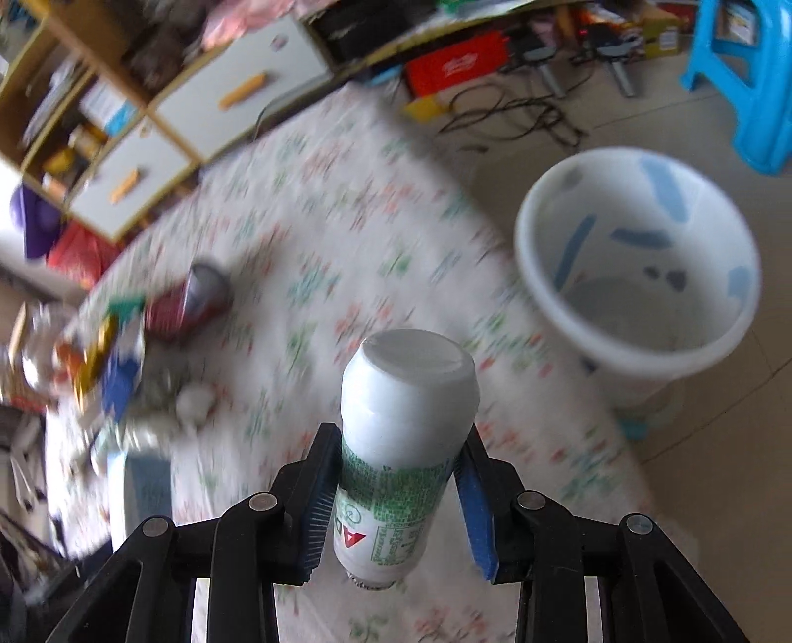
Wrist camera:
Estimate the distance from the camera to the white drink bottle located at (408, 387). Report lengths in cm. 8.7
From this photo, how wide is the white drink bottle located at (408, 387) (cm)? 3.2
